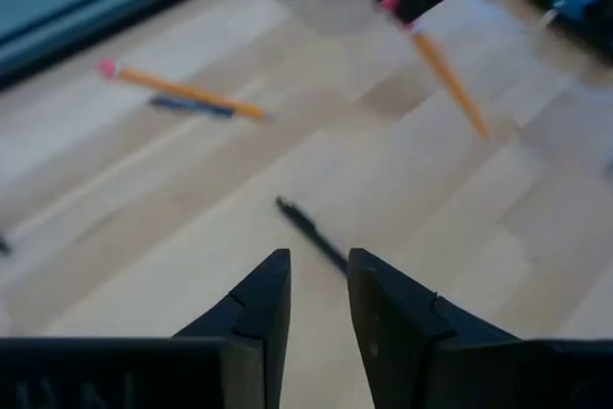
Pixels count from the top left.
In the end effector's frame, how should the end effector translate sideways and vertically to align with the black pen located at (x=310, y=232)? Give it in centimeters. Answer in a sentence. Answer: It's 1.2cm right and 7.8cm down in the gripper's frame.
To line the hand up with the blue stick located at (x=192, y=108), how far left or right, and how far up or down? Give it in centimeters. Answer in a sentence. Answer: Translate 10.8cm left and 2.2cm up.
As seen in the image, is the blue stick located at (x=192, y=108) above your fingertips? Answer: Yes.
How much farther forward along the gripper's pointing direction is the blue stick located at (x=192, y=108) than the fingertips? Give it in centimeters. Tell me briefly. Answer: 29.7cm.
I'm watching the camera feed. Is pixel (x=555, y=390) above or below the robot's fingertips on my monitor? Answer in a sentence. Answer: Pixel (x=555, y=390) appears below the robot's fingertips in the image.
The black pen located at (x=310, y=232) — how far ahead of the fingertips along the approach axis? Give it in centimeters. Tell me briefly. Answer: Estimated 20.6cm.
